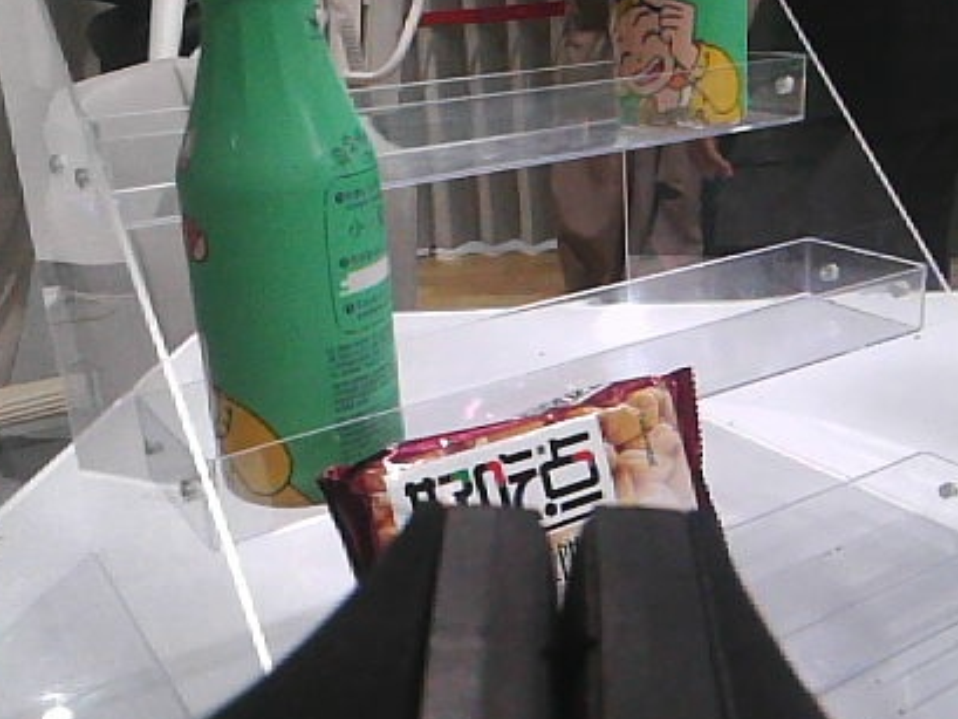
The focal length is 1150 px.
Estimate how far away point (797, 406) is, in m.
0.719
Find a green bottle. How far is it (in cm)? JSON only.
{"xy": [279, 186], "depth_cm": 35.7}
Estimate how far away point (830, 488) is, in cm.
60.6
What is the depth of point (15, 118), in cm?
50.1
